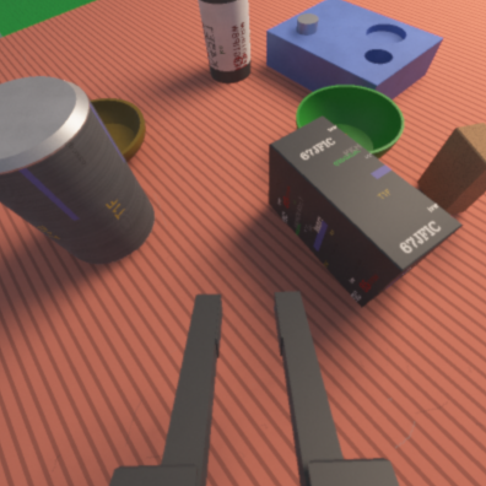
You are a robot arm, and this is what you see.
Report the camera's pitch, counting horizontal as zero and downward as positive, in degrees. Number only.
61
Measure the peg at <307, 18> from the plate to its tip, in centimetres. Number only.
1
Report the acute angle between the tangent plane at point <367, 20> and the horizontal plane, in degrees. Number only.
1
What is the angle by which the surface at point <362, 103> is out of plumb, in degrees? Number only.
19
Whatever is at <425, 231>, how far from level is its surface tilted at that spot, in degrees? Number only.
0
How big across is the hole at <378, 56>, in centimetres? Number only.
3
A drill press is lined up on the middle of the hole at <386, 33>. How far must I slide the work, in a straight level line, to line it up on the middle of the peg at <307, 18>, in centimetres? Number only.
8
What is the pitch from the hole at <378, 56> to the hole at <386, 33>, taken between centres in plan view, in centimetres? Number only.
5
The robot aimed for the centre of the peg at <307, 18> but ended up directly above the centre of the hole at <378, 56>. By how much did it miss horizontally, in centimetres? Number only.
9
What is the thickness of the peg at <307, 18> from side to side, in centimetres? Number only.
2
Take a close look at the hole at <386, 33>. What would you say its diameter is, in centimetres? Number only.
4
